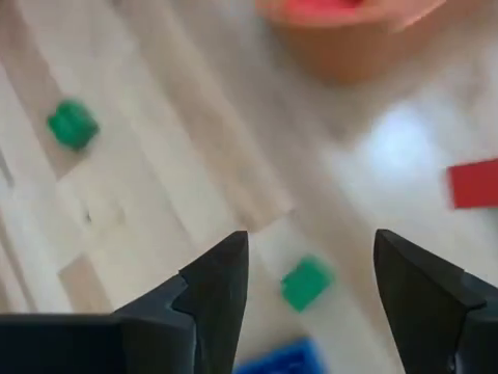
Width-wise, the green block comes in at 2.4 centimetres.
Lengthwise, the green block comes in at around 3.7 centimetres.
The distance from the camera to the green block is 23.1 centimetres.
